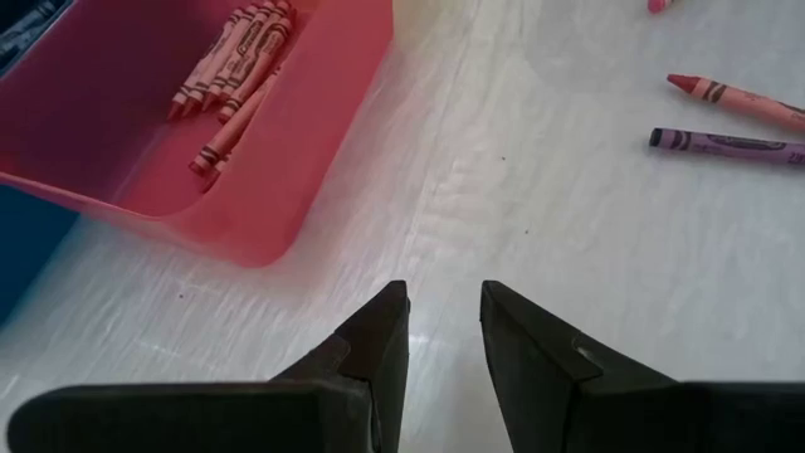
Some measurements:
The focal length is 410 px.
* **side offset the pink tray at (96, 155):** left by 17 centimeters
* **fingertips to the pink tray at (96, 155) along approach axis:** 11 centimeters
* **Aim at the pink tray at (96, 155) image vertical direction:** up
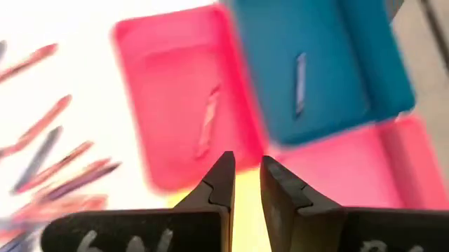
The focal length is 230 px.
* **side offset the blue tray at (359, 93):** right by 19 centimeters
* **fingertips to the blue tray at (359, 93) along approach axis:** 25 centimeters
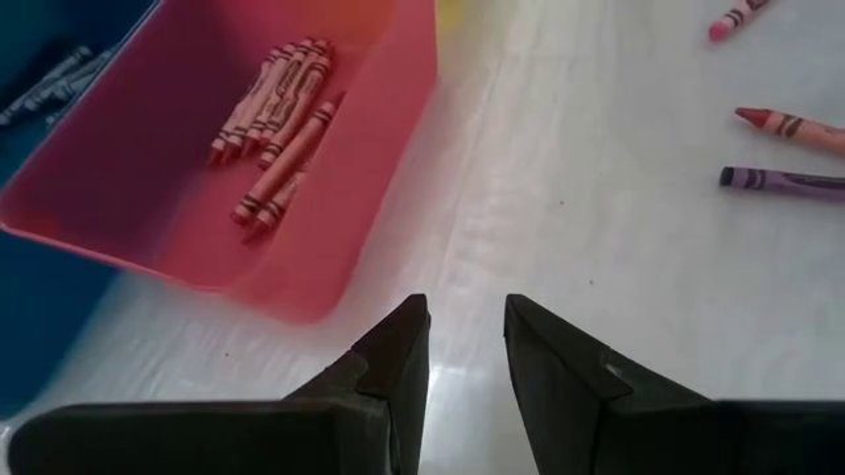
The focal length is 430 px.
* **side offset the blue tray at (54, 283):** left by 17 centimeters
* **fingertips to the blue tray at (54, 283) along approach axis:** 7 centimeters
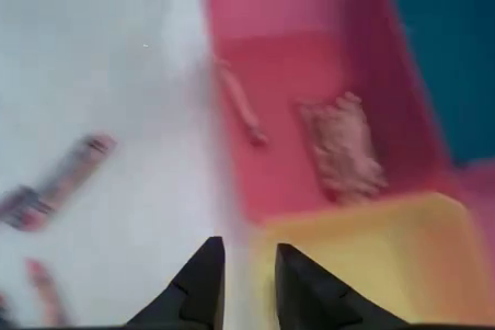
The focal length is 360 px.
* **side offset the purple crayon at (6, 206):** left by 16 centimeters
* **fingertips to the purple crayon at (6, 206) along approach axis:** 14 centimeters
